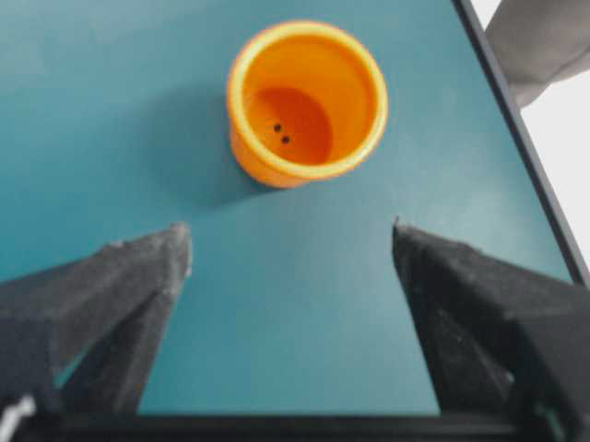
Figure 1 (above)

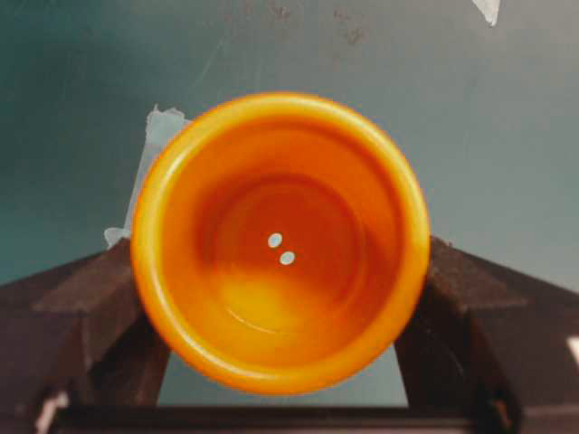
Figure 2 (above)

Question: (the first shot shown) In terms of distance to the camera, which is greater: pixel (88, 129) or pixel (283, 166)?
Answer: pixel (88, 129)

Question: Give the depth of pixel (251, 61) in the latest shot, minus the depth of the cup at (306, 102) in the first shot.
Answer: -5.5 centimeters

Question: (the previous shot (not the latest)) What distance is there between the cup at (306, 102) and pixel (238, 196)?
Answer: about 5.5 centimeters

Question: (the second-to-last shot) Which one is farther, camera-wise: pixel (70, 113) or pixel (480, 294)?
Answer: pixel (70, 113)

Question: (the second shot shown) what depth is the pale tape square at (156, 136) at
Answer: about 21.5 centimeters

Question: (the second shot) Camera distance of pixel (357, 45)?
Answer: about 22.5 centimeters

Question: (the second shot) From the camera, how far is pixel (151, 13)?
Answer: about 21.6 centimeters

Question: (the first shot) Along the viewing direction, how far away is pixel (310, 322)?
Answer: about 26.5 centimeters

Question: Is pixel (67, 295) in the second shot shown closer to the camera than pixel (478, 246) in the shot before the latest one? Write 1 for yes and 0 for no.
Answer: 1

